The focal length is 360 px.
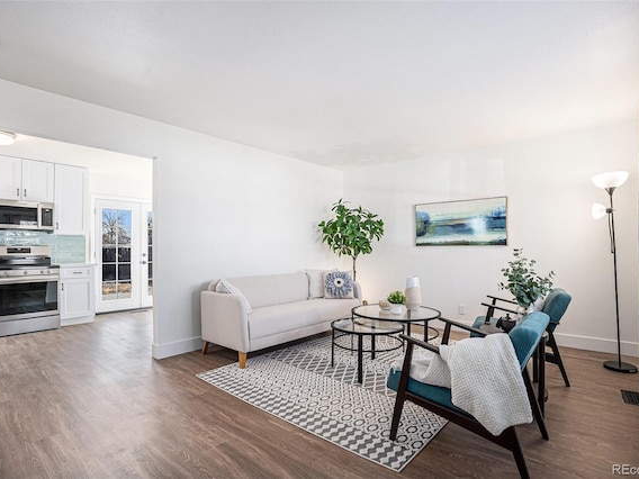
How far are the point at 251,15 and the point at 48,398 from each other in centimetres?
321

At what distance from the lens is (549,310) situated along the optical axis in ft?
9.28

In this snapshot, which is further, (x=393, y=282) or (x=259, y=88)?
(x=393, y=282)

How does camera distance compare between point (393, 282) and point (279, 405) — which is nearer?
point (279, 405)

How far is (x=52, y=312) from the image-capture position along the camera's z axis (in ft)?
17.5

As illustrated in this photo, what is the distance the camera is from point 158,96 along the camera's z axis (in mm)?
3170

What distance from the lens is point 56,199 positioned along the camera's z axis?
5.64m

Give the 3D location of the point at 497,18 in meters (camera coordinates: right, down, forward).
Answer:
(1.04, -1.29, 2.06)

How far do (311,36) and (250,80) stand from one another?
0.79 metres

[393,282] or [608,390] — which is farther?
[393,282]

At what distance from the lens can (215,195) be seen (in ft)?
14.4

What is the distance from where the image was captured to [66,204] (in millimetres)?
5762

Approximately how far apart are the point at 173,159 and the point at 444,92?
289 cm

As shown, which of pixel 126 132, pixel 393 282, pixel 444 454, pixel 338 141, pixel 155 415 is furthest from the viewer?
pixel 393 282

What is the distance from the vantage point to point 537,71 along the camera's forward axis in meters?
2.69

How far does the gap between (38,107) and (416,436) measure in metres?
3.91

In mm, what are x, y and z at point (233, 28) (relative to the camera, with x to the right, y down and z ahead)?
(-524, -1286, 2175)

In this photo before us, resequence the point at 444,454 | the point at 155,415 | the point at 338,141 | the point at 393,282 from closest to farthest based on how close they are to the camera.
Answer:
the point at 444,454
the point at 155,415
the point at 338,141
the point at 393,282

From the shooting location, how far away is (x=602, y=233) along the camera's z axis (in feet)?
12.8

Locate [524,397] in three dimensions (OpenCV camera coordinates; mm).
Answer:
(1003, 771, 1717)

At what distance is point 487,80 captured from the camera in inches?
112

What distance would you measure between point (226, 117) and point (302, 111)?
803mm

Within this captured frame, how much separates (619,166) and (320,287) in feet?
12.4
